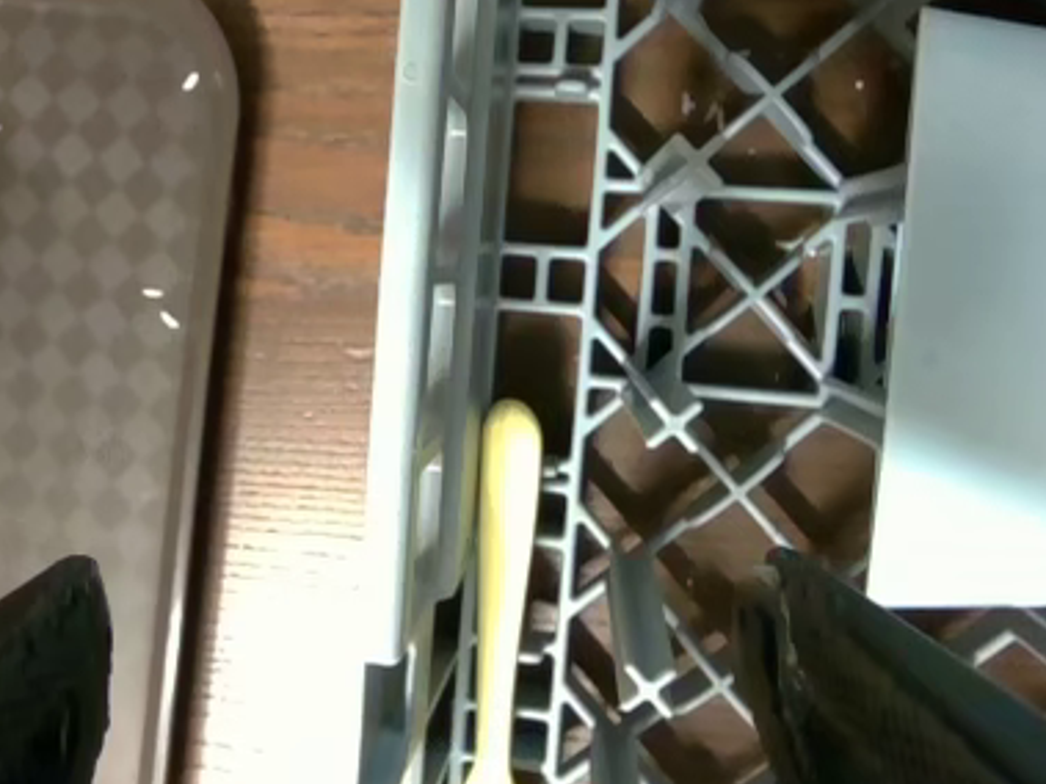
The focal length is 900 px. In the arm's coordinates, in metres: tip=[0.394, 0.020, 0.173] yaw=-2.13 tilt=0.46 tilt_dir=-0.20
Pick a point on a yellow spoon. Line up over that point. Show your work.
Yellow spoon: pixel (511, 429)
Going straight down, the gripper lands at: (511, 433)
Error right in the image ≈ -0.001 m
Error up in the image ≈ 0.001 m
Image right, in the arm's axes = (cos(yaw), sin(yaw)) = (cos(-2.13), sin(-2.13)) = (-0.531, -0.848)
Image up, in the arm's axes = (-sin(yaw), cos(yaw)) = (0.848, -0.531)
Move = error right × image right + error up × image up = -0.001 × (-0.531, -0.848) + 0.001 × (0.848, -0.531) = (0.001, 0.000) m
Goal = tip + move = (0.394, 0.020) + (0.001, 0.000) = (0.395, 0.020) m
Length of the move = √(0.001² + 0.000²) = 0.001 m
Lined up already (within 0.02 m)? 0.001 < 0.02, so yes
